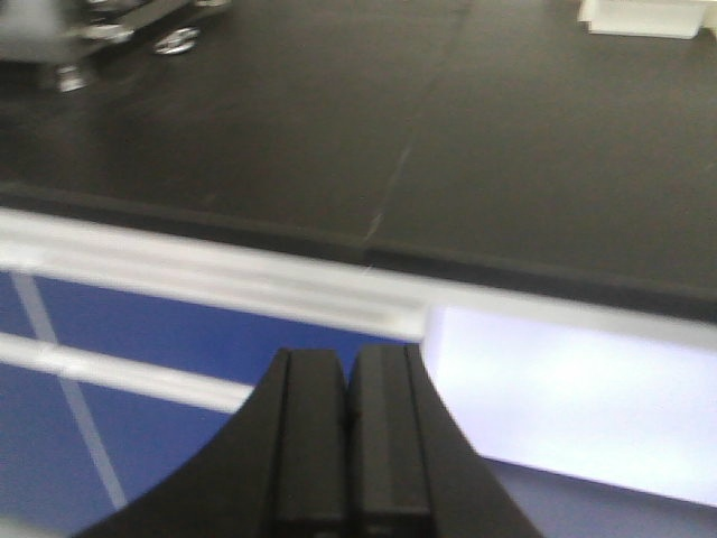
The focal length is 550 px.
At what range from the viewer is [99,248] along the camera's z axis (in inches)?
18.83

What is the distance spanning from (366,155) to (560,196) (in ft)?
0.526

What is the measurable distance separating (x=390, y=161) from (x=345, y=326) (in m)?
0.143

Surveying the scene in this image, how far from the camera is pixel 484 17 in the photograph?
2.517 ft

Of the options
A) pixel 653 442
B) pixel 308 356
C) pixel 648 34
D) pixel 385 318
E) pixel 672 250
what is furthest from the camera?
pixel 653 442

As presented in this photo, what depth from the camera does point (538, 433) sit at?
43.19 inches

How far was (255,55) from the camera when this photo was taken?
0.680 m

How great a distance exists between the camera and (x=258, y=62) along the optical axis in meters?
0.662

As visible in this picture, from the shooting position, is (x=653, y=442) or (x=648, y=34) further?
(x=653, y=442)

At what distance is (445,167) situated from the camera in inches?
17.95

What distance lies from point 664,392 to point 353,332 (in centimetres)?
70.8

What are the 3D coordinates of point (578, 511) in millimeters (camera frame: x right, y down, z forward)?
(473, 541, 1135)

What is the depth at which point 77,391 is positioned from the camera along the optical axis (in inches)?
25.38

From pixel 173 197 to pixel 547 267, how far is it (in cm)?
28.5

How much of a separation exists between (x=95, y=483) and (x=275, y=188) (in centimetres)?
60.9

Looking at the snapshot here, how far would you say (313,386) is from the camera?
0.103 m

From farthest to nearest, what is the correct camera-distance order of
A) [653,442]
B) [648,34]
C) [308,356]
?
[653,442] > [648,34] > [308,356]

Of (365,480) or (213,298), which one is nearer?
(365,480)

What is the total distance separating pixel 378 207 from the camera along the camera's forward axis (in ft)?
1.365

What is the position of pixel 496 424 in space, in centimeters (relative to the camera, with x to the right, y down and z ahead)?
(29.5, 35.0, 109.0)

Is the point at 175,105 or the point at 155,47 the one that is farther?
the point at 155,47

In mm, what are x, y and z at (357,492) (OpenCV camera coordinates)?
(2, 35, 78)

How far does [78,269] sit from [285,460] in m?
0.481
